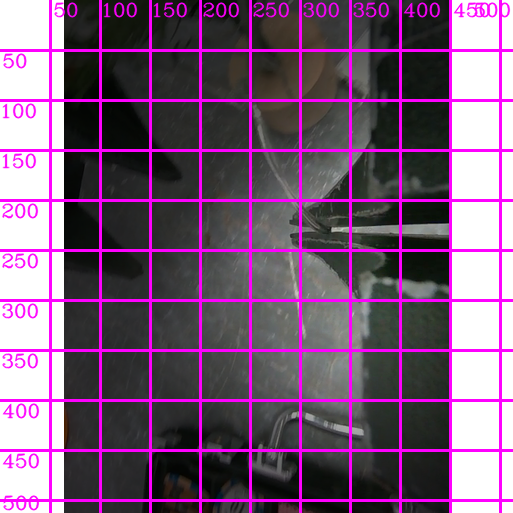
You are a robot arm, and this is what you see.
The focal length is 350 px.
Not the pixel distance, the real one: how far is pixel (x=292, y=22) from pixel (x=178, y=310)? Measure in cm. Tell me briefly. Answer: My estimate is 25 cm.
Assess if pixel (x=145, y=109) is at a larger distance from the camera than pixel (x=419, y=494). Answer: Yep.
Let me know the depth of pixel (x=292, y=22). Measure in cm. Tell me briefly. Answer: Its depth is about 23 cm.
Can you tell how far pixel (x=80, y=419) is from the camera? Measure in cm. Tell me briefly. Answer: It's 36 cm away.
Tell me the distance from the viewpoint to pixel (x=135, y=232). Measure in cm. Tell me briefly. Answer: Roughly 34 cm.
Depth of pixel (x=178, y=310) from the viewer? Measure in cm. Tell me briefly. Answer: It's roughly 32 cm from the lens.
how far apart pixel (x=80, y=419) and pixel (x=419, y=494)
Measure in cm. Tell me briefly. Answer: I'd say 41 cm.
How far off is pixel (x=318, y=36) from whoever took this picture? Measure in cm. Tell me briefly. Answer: It's about 23 cm away.
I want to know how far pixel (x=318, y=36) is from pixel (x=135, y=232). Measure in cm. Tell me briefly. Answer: Roughly 24 cm in a straight line.
